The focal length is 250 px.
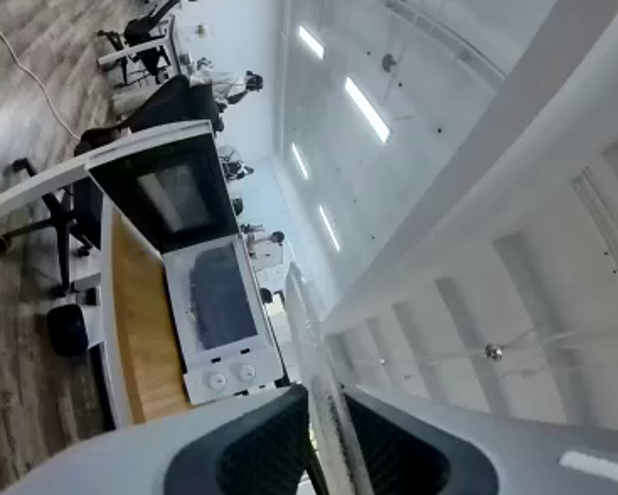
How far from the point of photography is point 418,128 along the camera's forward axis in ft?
10.153

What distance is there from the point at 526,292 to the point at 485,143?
211.7 centimetres

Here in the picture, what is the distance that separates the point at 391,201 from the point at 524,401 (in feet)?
11.169

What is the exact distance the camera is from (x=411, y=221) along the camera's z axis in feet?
6.135

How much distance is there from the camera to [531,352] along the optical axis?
2113 mm

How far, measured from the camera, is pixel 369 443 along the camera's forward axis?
3.22 inches

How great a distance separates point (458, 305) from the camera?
3.081m

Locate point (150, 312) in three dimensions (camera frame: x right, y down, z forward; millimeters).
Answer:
(-397, 156, 569)

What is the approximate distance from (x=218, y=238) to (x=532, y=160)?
166.3 cm

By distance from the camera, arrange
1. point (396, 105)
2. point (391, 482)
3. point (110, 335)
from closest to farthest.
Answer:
point (391, 482) → point (110, 335) → point (396, 105)

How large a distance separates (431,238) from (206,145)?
1.823m

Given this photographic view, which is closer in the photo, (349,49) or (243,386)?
(243,386)

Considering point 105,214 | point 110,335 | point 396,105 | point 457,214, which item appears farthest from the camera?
point 396,105

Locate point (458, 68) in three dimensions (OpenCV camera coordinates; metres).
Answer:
(1.594, -1.995, 2.217)

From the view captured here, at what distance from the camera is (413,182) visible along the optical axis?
3423 millimetres

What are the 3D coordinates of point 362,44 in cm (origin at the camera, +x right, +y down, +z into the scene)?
(78.7, -315.8, 333.7)

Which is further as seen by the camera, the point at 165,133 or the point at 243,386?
the point at 243,386

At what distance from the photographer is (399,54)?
113.32 inches

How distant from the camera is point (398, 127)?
133.72 inches

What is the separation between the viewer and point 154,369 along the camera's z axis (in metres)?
0.479

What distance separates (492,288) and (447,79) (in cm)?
252.9

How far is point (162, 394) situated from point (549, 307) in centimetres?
321.8
